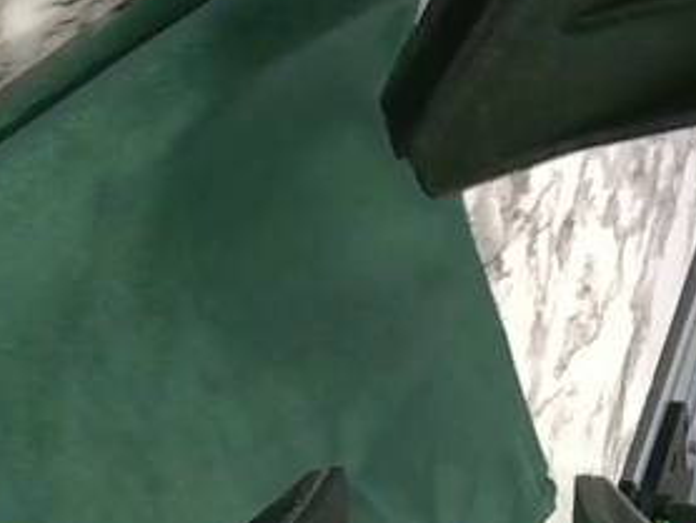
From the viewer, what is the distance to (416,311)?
277mm

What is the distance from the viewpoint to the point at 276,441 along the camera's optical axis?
220 mm

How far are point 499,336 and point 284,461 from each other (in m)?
0.12

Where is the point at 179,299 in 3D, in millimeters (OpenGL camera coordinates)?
(-31, -8, -194)

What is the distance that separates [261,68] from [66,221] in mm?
61

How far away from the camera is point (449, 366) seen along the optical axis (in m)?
0.29

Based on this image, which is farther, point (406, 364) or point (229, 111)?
point (406, 364)

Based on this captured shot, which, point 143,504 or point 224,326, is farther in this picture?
point 224,326

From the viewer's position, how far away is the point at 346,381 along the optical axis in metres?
0.25

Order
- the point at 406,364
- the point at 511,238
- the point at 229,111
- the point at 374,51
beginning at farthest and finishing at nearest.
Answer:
the point at 511,238
the point at 406,364
the point at 374,51
the point at 229,111

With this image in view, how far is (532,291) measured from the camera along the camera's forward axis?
0.37 metres

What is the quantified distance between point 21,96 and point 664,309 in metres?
0.46

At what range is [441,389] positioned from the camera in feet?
0.96

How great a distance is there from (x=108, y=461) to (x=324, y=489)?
5.8 centimetres

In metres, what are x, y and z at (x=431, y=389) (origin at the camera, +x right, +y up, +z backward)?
(0.025, -0.037, -0.285)

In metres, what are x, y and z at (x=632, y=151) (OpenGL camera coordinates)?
(0.142, 0.055, -0.484)

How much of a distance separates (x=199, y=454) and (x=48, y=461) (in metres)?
0.04

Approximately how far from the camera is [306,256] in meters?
0.23

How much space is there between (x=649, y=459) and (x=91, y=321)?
1.400 feet

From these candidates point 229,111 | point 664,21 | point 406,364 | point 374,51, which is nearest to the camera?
point 664,21

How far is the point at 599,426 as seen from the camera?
0.45 meters

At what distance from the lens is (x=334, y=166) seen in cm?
24.1

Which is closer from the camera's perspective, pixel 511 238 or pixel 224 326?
pixel 224 326
